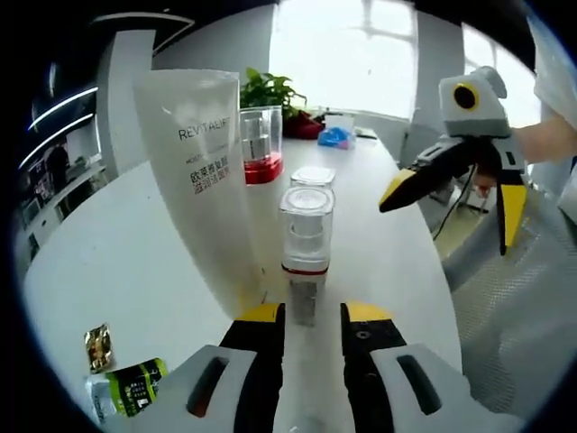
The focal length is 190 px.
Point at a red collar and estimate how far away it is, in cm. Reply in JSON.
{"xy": [263, 169], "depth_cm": 11.4}
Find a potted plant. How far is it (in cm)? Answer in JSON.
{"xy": [266, 90], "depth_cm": 72.3}
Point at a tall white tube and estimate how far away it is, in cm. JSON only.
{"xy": [203, 171], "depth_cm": 6.5}
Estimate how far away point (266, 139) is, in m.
0.113
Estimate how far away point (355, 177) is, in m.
0.453
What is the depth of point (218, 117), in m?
0.066
